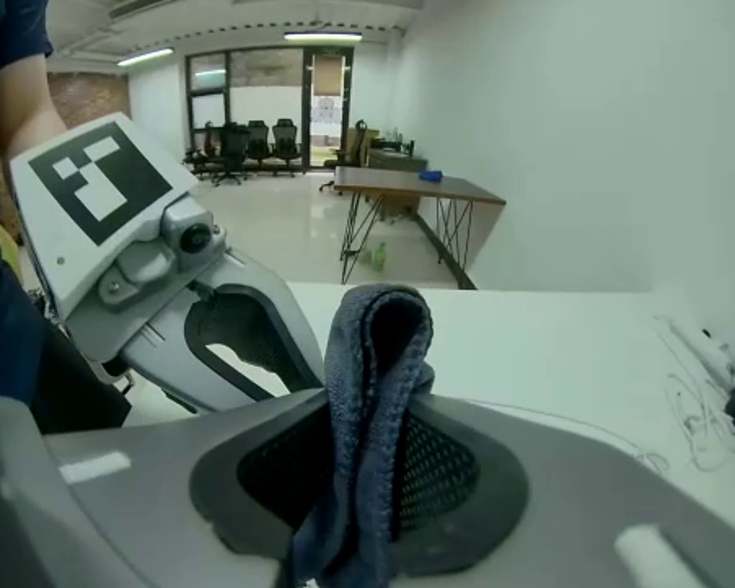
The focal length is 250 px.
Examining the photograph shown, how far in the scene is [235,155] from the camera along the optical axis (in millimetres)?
3581

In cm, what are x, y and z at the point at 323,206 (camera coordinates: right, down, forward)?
(-55.2, -109.2, 291.9)

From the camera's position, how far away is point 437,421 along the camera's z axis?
0.245 ft

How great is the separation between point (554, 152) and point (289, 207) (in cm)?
268.9

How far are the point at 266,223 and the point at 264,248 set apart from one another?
21.62 inches

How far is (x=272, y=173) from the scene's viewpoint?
13.919 feet

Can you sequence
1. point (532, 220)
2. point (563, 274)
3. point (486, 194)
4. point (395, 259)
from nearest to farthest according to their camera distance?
point (563, 274)
point (532, 220)
point (486, 194)
point (395, 259)

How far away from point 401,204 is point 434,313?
8.375 feet

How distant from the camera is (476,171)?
147.7cm

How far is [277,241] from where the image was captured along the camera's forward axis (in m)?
2.108

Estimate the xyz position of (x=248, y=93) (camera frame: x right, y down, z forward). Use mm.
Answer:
(-2212, -3627, 3417)

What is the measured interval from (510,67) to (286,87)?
417.0cm

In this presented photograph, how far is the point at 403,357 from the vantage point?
0.092 metres

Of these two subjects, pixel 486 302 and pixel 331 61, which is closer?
pixel 486 302

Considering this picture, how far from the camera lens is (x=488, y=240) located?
4.708ft

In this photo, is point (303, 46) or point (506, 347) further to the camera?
point (303, 46)

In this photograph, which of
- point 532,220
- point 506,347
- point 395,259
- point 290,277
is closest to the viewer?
point 506,347

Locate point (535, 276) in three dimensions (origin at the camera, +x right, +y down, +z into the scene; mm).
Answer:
(822, -76, 1067)

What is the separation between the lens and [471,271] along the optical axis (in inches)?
64.26

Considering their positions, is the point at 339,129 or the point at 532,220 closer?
the point at 532,220

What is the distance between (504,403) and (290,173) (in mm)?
5004

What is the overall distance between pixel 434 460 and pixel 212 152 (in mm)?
5129

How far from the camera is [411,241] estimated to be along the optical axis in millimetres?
2296
